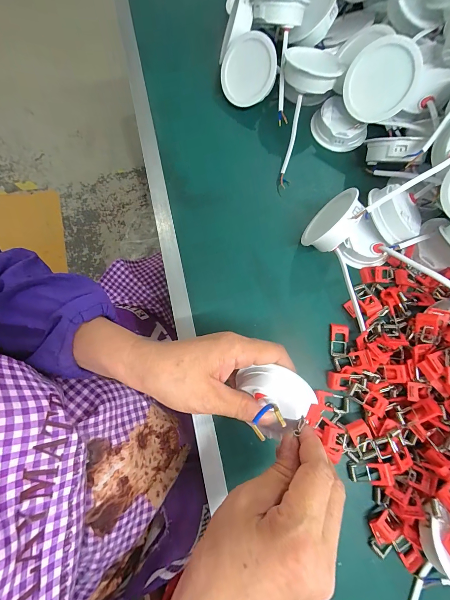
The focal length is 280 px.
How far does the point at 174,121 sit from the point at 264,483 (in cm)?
39.3

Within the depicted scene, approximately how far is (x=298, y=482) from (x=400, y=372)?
17.0cm

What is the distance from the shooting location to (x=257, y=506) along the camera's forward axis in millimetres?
171

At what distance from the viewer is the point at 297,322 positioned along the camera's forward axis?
309 millimetres

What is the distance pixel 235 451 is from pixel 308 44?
0.481 meters

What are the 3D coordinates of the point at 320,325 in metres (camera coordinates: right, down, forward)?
(0.105, 0.029, 0.306)

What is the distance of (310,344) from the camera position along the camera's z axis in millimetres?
302

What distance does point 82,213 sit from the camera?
118.6 cm

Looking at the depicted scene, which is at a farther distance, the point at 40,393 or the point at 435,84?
the point at 435,84

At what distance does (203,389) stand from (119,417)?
0.137 meters

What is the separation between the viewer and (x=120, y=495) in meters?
0.258

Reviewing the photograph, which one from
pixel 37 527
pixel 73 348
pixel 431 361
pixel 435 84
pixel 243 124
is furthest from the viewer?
pixel 243 124

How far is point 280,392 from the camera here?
0.697 feet

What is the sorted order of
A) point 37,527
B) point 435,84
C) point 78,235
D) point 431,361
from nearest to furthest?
point 37,527, point 431,361, point 435,84, point 78,235

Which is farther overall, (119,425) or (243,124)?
(243,124)

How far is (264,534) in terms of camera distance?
0.492 feet

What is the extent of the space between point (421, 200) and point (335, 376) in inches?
8.62

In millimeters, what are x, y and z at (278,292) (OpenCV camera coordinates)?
(61, -8, 315)

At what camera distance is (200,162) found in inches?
13.54

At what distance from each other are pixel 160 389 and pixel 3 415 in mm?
95

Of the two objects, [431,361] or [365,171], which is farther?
[365,171]

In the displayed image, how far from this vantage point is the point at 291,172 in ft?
1.133

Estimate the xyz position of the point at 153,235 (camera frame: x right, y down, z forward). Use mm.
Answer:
(-290, -262, 1129)
